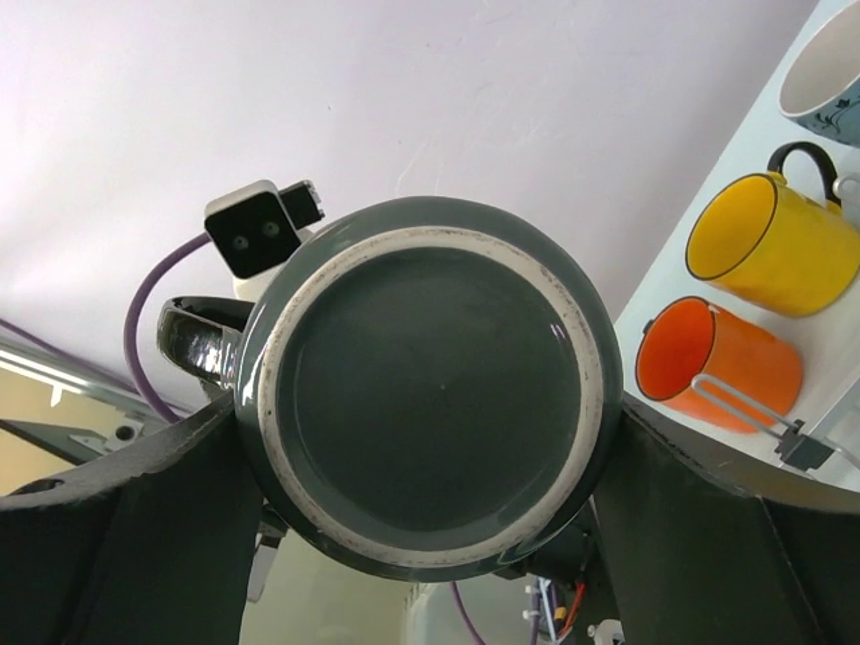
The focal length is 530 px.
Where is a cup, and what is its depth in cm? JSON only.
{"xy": [771, 247], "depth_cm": 35.9}
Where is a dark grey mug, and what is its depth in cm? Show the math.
Position in the image: (422, 372)
Endpoints: (255, 473), (603, 305)
Apparent size = sqrt((603 - 255)^2 + (473 - 305)^2) = 386 px
Physical size ≈ 7.9 cm
Depth = focal length * physical size / apparent size = 530 * 7.9 / 386 = 10.8 cm
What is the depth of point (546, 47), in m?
0.625
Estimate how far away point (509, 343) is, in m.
0.107
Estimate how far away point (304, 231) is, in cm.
30.3
